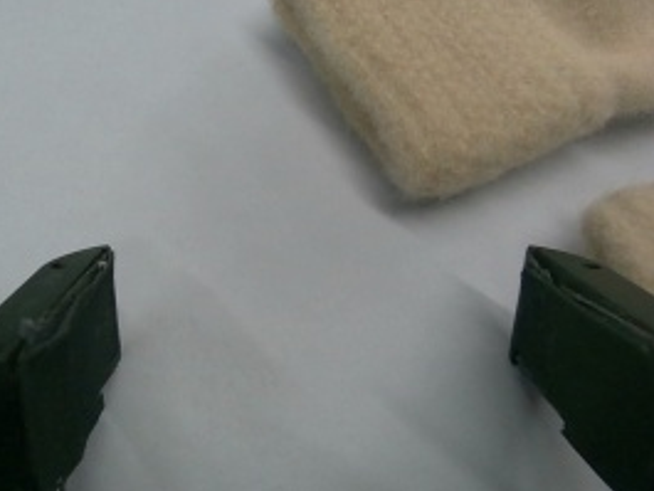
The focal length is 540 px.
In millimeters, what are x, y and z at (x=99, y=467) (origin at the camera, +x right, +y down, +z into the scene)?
(-40, 39, 91)

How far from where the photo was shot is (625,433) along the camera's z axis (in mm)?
71

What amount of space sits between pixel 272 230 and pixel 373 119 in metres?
0.033

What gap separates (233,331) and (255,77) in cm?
7.0

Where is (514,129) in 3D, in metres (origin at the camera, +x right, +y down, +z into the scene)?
(0.039, -0.024, 0.117)

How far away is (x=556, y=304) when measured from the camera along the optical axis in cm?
8.2

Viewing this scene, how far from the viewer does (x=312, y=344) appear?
0.349 ft

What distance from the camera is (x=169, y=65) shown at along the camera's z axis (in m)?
0.138

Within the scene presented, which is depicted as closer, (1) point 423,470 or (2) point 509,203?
(1) point 423,470

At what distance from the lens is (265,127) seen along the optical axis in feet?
0.431

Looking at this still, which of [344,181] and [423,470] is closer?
[423,470]

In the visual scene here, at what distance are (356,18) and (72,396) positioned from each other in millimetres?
100

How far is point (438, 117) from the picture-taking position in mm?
115

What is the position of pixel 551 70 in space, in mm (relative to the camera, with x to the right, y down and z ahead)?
(48, -38, 123)

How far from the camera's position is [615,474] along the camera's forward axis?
73 mm

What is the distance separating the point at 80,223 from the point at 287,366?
5.6 cm

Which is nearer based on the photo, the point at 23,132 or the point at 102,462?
the point at 102,462

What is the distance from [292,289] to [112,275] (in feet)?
0.128

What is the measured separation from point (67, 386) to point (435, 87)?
93mm

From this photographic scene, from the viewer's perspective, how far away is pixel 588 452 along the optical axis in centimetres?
7.7

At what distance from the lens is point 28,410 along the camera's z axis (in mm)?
59
